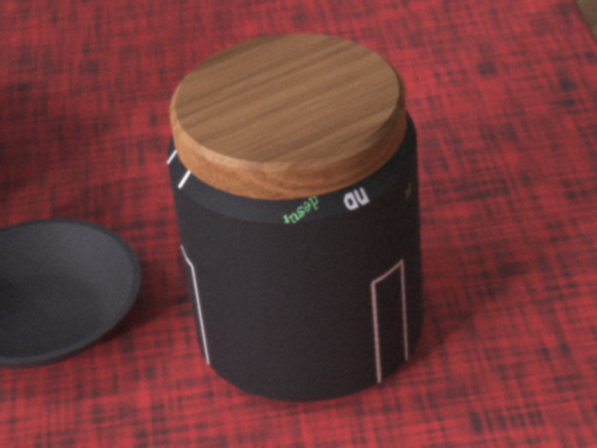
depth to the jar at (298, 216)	49 centimetres.
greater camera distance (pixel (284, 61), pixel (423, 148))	Pixel (423, 148).
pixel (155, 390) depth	56 centimetres.
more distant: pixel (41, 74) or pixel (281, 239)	Pixel (41, 74).
